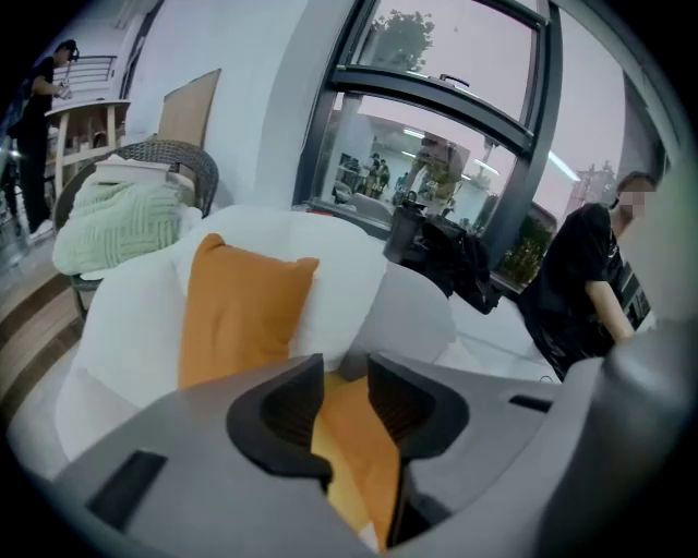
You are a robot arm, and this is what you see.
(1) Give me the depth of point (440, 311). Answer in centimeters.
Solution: approx. 36.8 cm
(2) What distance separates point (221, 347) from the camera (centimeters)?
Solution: approx. 14.9 cm
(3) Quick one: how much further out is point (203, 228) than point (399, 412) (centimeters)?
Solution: approx. 17.9 cm
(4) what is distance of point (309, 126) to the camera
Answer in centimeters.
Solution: approx. 52.6 cm
